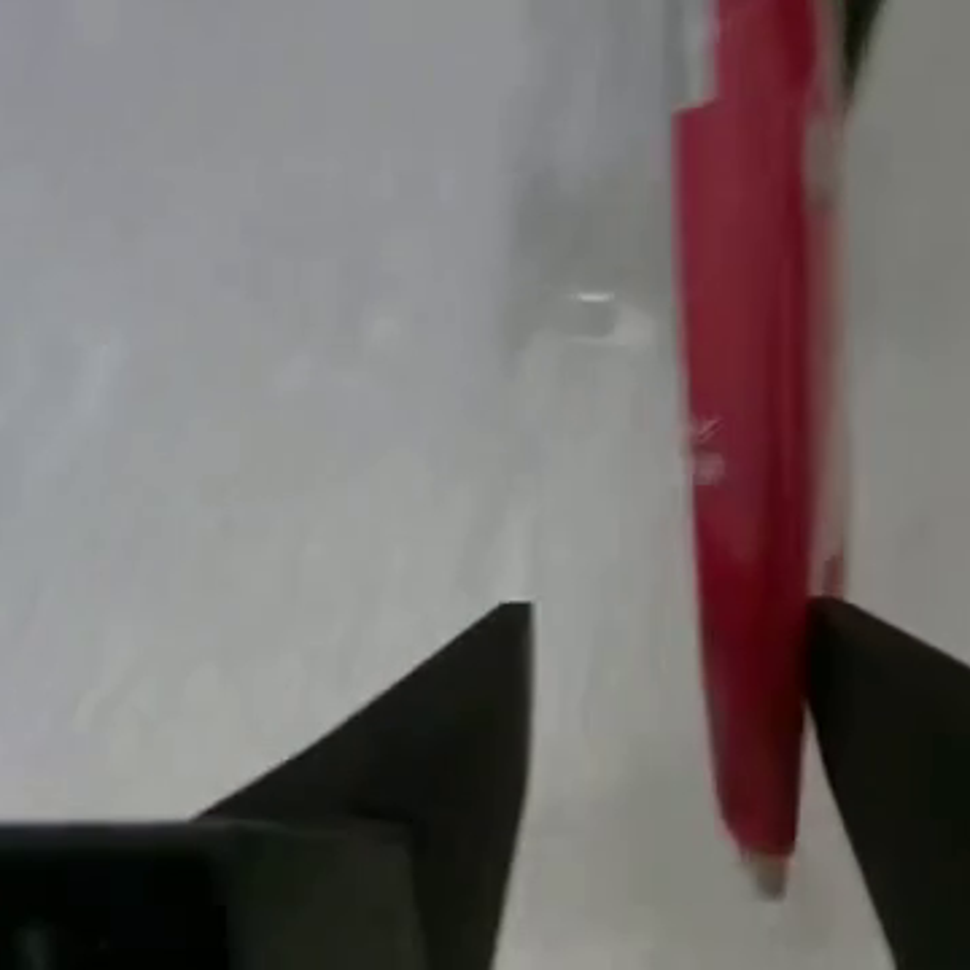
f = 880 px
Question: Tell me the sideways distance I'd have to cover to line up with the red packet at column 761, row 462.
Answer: 1.0 centimetres to the right

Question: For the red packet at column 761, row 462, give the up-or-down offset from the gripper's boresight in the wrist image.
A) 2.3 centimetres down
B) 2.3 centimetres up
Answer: B

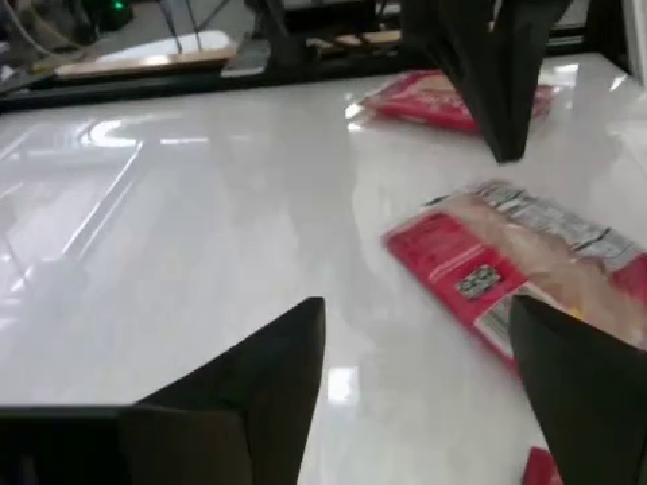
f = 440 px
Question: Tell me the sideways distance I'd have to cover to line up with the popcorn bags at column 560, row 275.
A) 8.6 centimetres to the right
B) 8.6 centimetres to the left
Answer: A

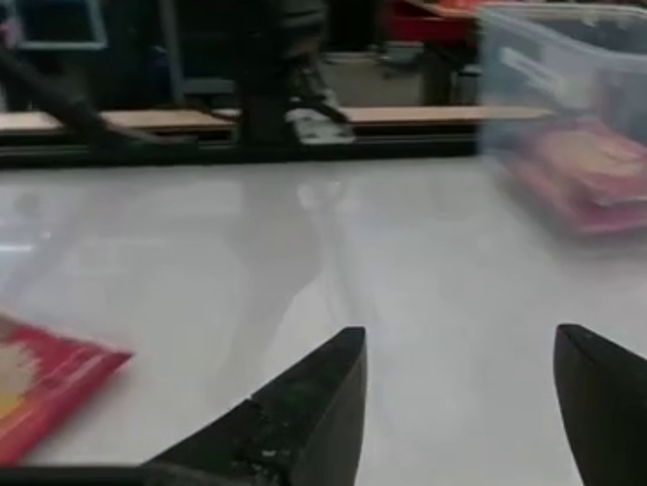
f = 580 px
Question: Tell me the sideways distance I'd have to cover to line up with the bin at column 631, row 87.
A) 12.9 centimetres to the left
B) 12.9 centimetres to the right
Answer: B

